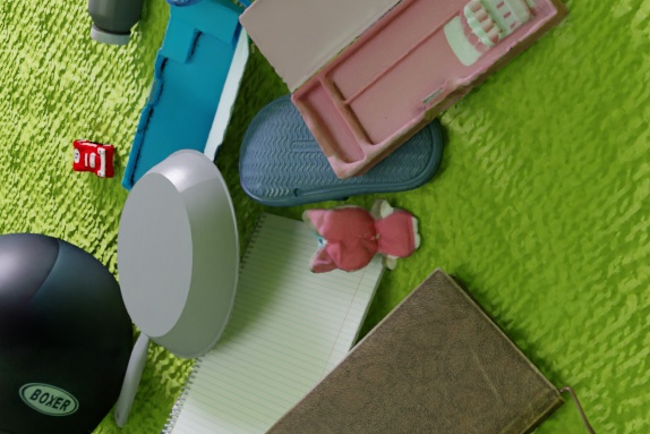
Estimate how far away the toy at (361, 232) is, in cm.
91.8
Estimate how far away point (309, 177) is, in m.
0.902
